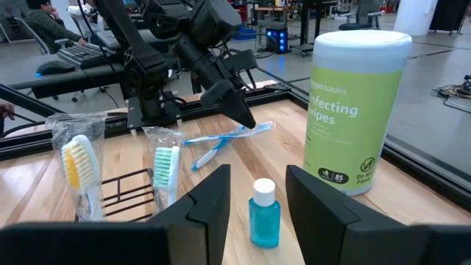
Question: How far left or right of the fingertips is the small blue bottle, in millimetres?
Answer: Right 20 mm.

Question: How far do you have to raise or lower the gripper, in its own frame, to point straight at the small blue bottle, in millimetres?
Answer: Down 105 mm.

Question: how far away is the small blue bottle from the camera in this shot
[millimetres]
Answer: 253 mm.

